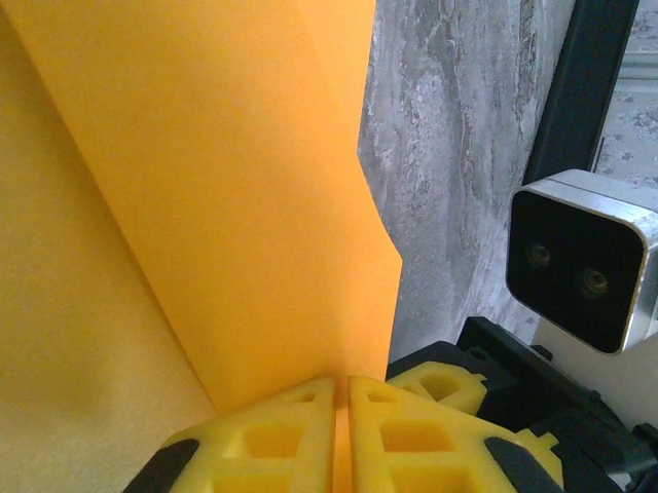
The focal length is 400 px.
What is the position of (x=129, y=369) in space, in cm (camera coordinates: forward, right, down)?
(6.5, -3.3, 2.0)

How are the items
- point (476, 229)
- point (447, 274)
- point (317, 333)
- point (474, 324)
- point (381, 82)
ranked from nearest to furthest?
point (317, 333), point (381, 82), point (474, 324), point (447, 274), point (476, 229)

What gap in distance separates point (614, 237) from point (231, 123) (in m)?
0.096

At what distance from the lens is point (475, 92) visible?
173 millimetres

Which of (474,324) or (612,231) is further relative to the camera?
(474,324)

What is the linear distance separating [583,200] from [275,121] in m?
0.086

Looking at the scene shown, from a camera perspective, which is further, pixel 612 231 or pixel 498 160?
pixel 498 160

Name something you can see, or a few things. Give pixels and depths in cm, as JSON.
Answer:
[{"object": "paper sheet", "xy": [227, 205], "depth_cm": 6.6}]

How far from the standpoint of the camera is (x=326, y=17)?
0.248 ft

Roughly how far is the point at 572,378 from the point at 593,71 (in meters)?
0.286

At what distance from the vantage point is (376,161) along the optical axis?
116 mm

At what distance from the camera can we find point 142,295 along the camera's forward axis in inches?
2.43

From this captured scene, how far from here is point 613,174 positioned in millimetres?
611

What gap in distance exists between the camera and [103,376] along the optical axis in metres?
0.061

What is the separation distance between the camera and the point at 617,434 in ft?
0.364

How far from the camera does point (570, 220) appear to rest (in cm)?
11.0

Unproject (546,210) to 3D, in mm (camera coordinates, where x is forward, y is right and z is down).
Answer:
(115, 61, -11)

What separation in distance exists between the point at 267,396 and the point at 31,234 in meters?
0.054
